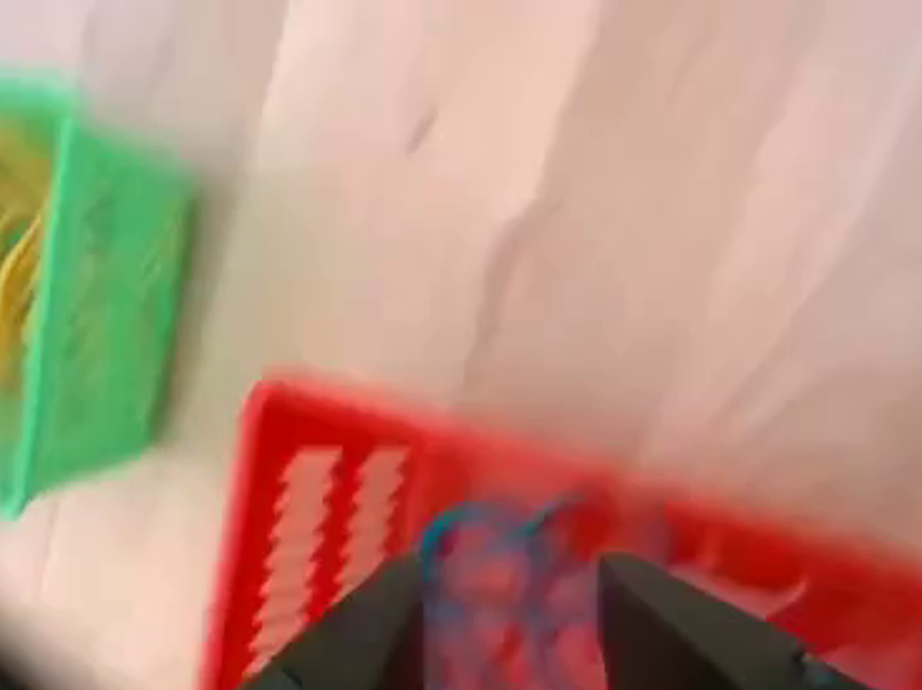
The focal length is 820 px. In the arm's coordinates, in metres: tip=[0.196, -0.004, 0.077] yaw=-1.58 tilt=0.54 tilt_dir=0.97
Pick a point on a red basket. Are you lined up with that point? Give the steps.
Red basket: at (726, 550)
Where the gripper would land: (648, 520)
Offset right in the picture ~ 0.024 m
Offset up in the picture ~ 0.003 m
Picture right, in the arm's axes = (cos(yaw), sin(yaw)) = (cos(-1.58), sin(-1.58)) = (-0.009, -1.000)
Picture up, in the arm's axes = (-sin(yaw), cos(yaw)) = (1.000, -0.009)
Move = offset right * picture right + offset up * picture up = 0.024 * (-0.009, -1.000) + 0.003 * (1.000, -0.009) = (0.003, -0.024) m
Goal = tip + move = (0.196, -0.004) + (0.003, -0.024) = (0.199, -0.028) m
Distance to move = sqrt(0.003**2 + (-0.024)**2) = 0.024 m
Lined up (within 0.02 m)? 0.024 >= 0.02, so no
